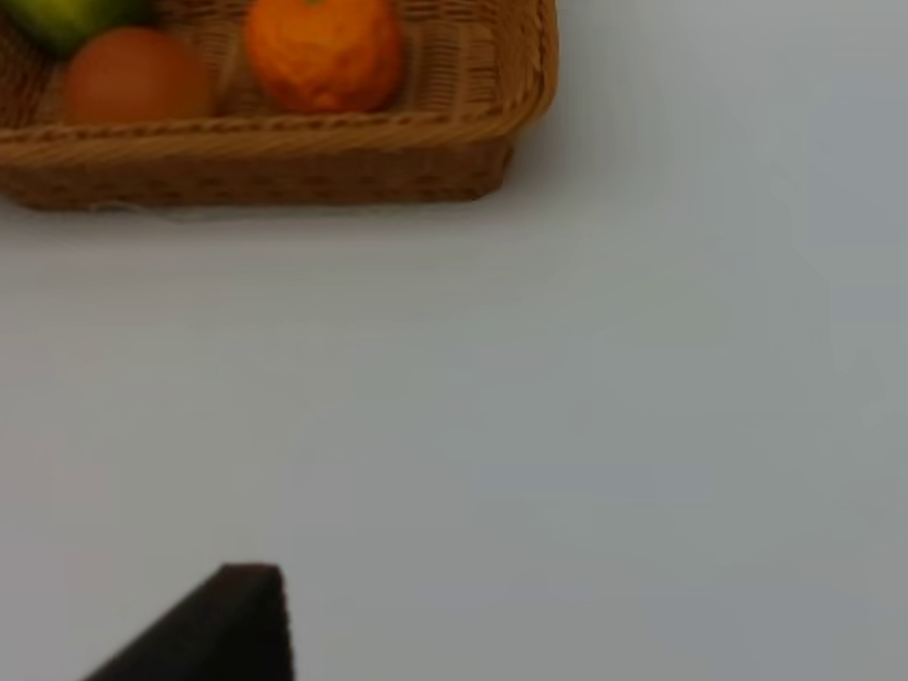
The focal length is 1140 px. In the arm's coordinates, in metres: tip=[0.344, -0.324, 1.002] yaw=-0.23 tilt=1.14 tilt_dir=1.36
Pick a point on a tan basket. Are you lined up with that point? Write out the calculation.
Tan basket: pixel (276, 175)
Where the gripper would land if lowered vertically: below the image
Gap right in the image ≈ -0.144 m
Gap up in the image ≈ 0.343 m
Image right, in the arm's axes = (cos(yaw), sin(yaw)) = (cos(-0.23), sin(-0.23)) = (0.974, -0.228)
Image up, in the arm's axes = (-sin(yaw), cos(yaw)) = (0.228, 0.974)
Move = gap right × image right + gap up × image up = -0.144 × (0.974, -0.228) + 0.343 × (0.228, 0.974) = (-0.062, 0.367) m
Goal = tip + move = (0.344, -0.324) + (-0.062, 0.367) = (0.282, 0.043) m
Distance to move = √((-0.062)² + 0.367²) = 0.372 m
Lined up (within 0.02 m)? 0.372 ≥ 0.02, so no
